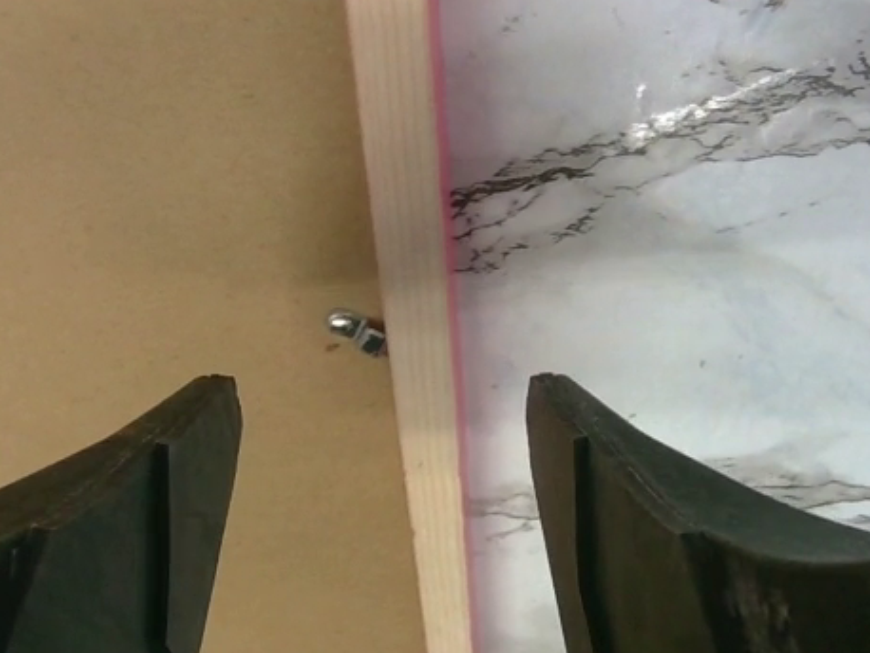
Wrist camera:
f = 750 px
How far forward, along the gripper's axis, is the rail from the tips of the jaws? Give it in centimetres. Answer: around 4.7 centimeters
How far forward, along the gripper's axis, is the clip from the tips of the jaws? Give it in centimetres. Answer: around 3.0 centimeters
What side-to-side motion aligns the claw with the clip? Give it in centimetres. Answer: left 0.9 centimeters
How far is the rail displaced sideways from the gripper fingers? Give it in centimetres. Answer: right 0.2 centimeters
